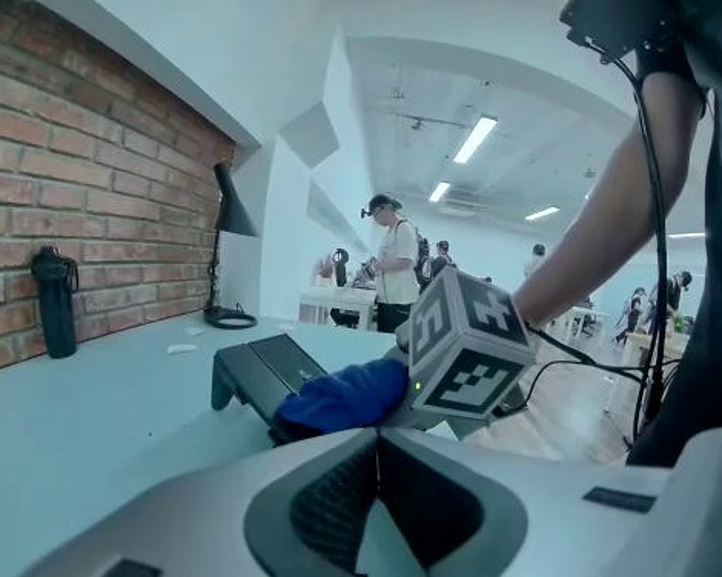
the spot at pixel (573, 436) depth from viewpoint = 1.27 m
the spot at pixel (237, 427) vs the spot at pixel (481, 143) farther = The spot at pixel (481, 143)
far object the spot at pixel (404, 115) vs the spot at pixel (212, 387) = The spot at pixel (404, 115)
